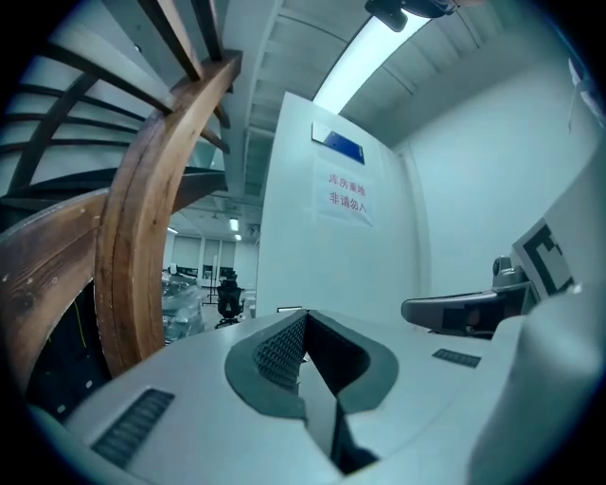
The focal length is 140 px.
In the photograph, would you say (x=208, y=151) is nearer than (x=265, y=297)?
No

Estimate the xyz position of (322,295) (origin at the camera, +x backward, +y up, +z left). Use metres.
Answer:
(-0.414, -0.160, -0.052)

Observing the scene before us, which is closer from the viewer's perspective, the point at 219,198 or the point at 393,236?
the point at 393,236

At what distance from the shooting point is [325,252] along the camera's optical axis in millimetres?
436

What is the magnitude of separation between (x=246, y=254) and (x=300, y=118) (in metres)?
3.339

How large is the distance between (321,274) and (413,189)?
0.836 meters

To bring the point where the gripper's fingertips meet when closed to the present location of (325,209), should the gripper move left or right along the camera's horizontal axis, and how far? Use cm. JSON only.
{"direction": "right", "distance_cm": 5.7}

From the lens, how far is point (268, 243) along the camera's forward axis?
36.7 centimetres

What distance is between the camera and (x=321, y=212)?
0.448 m

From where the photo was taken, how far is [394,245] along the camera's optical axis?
1.972ft

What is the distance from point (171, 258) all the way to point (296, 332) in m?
4.630

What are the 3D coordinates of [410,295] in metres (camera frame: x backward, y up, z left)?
(-0.631, -0.281, -0.555)

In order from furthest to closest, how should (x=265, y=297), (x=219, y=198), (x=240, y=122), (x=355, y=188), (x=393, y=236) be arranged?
(x=219, y=198) > (x=240, y=122) > (x=393, y=236) > (x=355, y=188) > (x=265, y=297)

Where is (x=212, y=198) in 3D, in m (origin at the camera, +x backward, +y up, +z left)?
(-2.313, 0.802, 1.703)

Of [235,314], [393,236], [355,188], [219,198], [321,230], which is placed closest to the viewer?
[321,230]

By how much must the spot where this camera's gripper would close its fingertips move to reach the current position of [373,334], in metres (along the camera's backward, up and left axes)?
(0.042, 0.001, -0.030)

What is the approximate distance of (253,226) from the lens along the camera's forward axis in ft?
11.129

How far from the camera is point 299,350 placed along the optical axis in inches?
3.52

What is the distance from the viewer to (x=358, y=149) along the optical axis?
58.7cm

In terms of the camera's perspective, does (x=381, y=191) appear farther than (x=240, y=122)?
No

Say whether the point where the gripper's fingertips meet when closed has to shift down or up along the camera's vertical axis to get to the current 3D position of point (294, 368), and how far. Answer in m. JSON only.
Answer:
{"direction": "down", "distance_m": 0.037}

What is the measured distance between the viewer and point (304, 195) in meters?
0.430

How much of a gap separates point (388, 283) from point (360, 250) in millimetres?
225

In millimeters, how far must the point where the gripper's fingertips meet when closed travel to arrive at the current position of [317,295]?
317

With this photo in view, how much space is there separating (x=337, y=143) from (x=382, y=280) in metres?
0.605

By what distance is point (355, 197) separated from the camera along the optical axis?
0.526 meters

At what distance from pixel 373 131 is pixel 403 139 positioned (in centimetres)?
37.5
